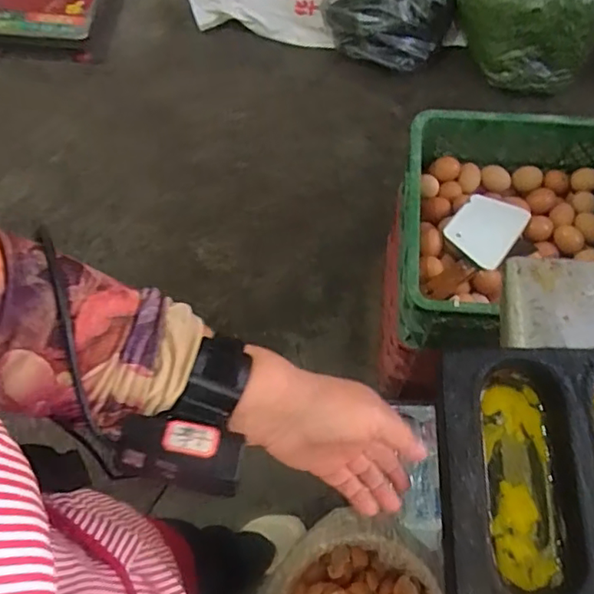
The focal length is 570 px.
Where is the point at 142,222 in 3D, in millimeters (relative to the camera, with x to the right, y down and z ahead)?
(-382, -186, 1465)

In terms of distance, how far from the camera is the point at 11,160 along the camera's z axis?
1.672 m

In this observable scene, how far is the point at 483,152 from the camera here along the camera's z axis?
925 mm

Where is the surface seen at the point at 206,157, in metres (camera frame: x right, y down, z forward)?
(-0.234, -0.365, 1.527)

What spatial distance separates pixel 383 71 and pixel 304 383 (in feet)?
4.536

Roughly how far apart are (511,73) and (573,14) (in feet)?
0.656

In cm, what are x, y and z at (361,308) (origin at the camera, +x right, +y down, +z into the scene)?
(15.0, 2.6, 131.8)

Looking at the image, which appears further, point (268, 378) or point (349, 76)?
point (349, 76)

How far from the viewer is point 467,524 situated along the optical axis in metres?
0.422

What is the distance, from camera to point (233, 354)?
370mm

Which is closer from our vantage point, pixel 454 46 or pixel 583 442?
pixel 583 442

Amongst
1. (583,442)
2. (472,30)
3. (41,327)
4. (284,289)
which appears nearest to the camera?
(41,327)

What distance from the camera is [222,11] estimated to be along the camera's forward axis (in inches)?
63.75

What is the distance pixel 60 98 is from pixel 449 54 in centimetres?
108.0

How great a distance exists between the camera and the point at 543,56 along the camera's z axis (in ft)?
4.865

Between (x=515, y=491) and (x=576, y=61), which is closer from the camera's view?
(x=515, y=491)

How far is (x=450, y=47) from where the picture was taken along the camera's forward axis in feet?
5.427

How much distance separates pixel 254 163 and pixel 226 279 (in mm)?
343

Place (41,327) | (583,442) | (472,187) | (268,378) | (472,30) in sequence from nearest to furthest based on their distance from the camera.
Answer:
(41,327), (268,378), (583,442), (472,187), (472,30)

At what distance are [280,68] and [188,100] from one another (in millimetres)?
268

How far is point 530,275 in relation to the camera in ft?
1.790

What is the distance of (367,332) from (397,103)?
0.643m

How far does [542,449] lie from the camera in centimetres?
46.7
